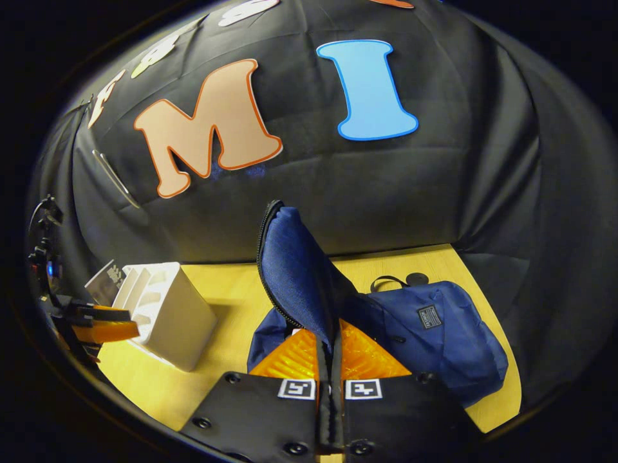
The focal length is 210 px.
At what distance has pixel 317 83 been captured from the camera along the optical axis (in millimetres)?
271

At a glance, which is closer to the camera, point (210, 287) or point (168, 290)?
point (168, 290)

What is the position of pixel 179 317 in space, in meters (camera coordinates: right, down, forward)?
(-0.266, 0.189, 0.316)

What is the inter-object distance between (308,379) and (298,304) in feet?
0.154

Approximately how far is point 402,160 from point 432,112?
0.424ft

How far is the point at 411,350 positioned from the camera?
8.60 inches

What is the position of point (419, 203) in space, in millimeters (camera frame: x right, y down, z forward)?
(231, -69, 385)

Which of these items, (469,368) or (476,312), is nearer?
(469,368)

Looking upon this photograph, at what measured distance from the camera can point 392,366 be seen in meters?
0.076

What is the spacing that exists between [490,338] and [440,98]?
0.470m

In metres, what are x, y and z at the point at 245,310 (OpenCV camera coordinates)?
(-0.159, 0.214, 0.448)

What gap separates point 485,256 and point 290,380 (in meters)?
0.596

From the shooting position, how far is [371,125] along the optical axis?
0.306 meters

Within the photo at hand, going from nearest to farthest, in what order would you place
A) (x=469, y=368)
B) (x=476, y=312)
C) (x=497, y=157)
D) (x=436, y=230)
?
(x=469, y=368), (x=476, y=312), (x=497, y=157), (x=436, y=230)

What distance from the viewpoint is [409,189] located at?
0.369 meters

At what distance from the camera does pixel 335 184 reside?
39.2 centimetres

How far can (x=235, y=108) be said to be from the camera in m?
0.314

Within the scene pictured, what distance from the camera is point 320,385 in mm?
67

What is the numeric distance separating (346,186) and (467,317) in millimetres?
352

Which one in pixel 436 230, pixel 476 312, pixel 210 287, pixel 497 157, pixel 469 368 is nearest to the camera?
pixel 469 368

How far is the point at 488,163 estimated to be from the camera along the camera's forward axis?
0.287 meters

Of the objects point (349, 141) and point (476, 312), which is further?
point (349, 141)

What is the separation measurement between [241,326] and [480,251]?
0.645m
